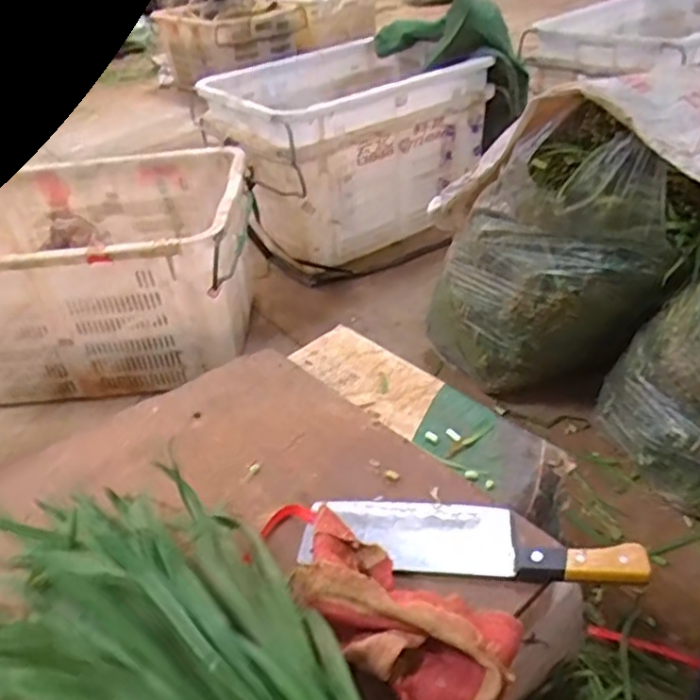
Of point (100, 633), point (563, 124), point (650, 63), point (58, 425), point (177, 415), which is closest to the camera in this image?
point (100, 633)

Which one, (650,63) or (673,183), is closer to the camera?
(673,183)

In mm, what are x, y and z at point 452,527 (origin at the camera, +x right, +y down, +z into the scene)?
(86, 149, 557)

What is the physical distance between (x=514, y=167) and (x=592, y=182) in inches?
4.48

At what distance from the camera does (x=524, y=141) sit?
0.97 m

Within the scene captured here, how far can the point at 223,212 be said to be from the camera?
116.9cm

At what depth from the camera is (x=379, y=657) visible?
1.468 ft

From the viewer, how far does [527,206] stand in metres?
0.99

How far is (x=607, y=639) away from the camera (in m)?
0.84

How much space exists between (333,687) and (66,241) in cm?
127.7

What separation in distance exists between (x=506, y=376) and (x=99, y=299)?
73.5cm

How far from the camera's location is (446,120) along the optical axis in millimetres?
1620

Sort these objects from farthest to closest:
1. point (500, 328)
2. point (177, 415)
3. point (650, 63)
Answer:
point (650, 63) → point (500, 328) → point (177, 415)

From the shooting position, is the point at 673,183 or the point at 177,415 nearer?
the point at 177,415

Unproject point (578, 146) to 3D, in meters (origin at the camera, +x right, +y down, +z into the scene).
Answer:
(0.332, -0.295, 0.966)

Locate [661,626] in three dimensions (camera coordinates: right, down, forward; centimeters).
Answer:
(40.4, 35.9, 86.2)

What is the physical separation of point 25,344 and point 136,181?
1.452ft

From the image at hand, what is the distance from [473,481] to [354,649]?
8.31 inches

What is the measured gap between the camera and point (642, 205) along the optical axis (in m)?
0.89

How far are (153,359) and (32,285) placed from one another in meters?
0.25

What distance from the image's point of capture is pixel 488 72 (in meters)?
1.61

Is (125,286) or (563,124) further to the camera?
(125,286)

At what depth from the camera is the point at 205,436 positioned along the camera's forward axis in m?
0.68
